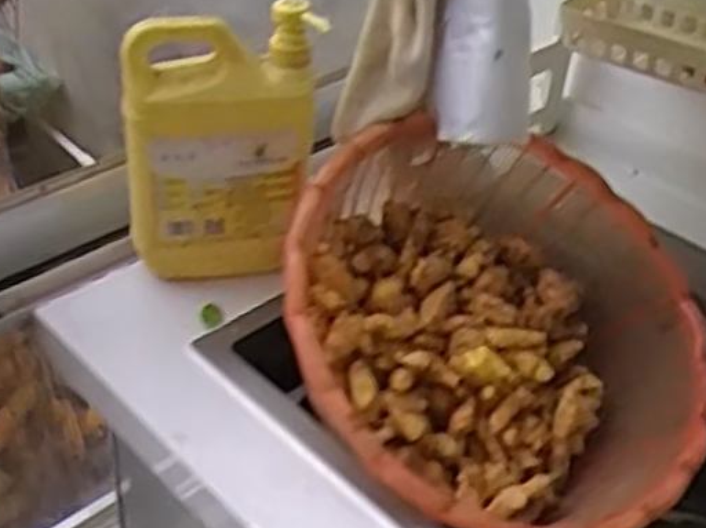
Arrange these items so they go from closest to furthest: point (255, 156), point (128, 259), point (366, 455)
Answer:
1. point (366, 455)
2. point (255, 156)
3. point (128, 259)

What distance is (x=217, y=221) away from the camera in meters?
0.77

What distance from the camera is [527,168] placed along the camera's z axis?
0.85 m

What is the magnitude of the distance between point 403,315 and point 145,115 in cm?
25.2

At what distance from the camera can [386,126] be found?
75.4 centimetres

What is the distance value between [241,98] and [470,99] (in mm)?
169

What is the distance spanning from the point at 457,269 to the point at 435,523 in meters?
0.24

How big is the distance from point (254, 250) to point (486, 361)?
0.692ft

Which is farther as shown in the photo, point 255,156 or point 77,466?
point 77,466

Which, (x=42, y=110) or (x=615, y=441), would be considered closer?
(x=615, y=441)

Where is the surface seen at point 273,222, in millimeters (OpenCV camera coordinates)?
(-66, -34, 781)

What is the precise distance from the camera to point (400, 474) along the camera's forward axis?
0.62 meters

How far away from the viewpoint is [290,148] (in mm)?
737

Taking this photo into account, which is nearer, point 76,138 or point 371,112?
point 371,112

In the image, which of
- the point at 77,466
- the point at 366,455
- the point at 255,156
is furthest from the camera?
the point at 77,466

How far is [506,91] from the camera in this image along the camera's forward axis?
68.0cm

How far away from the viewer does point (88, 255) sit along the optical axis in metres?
0.81

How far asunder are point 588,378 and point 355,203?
246mm

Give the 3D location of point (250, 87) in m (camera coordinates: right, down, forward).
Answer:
(-0.077, -0.132, 0.698)

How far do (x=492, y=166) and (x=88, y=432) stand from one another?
1.20 meters

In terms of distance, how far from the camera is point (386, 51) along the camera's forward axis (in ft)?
2.42

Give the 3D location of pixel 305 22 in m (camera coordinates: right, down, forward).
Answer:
(-0.036, -0.181, 0.702)

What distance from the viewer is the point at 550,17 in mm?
927
